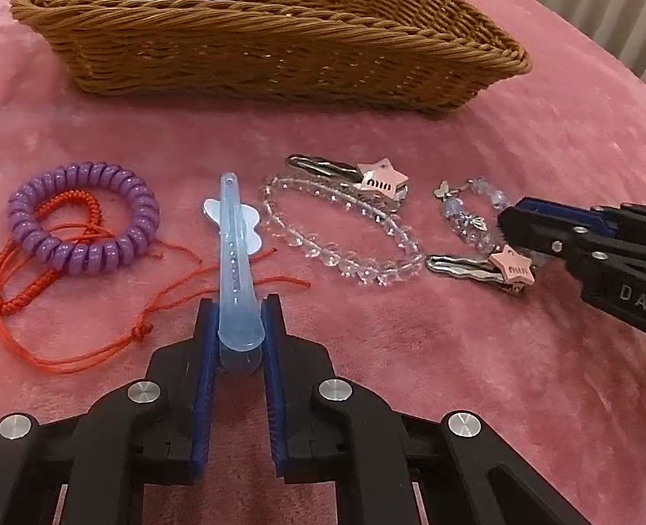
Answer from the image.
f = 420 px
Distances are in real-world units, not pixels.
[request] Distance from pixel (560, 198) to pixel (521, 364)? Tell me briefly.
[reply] Close to 13.9 cm.
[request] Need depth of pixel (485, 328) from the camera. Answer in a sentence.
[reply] It's 15.7 cm away.
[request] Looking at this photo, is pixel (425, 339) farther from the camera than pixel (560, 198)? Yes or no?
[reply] No.
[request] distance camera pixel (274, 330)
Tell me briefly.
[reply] 10.0 cm from the camera.
